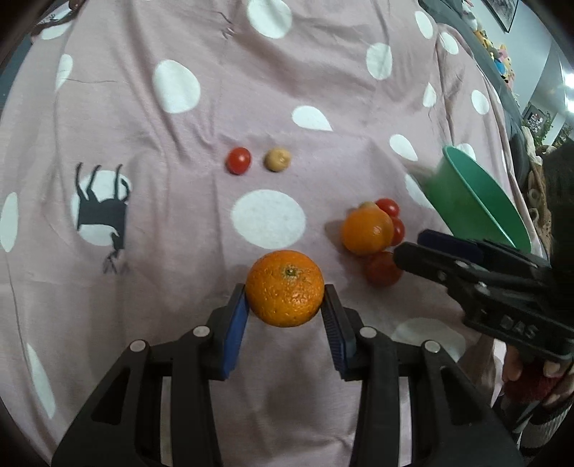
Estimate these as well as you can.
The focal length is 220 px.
**Question:** What's the camera depth reading for point 293,360? Answer in a sentence.
**Answer:** Its depth is about 13 centimetres.

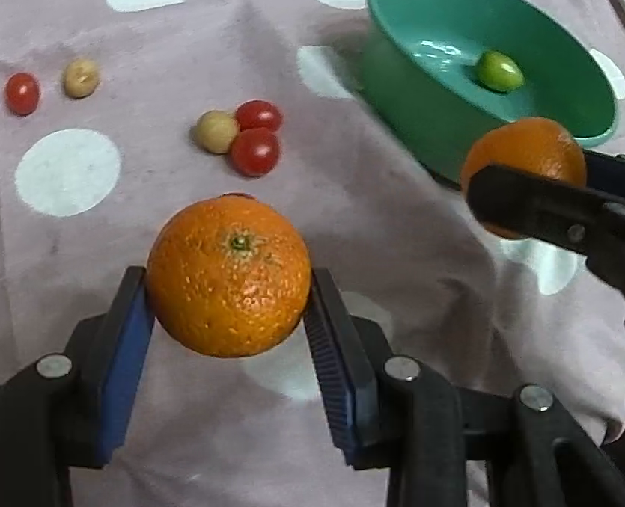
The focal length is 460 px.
**Question:** What's the camera depth reading for point 177,100? Answer in a sentence.
**Answer:** Its depth is about 29 centimetres.

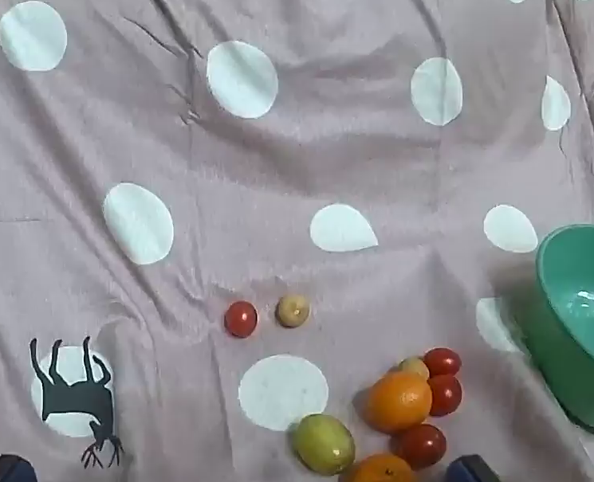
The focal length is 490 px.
**Question:** What's the camera depth reading for point 505,115? Answer in a sentence.
**Answer:** Its depth is about 52 centimetres.

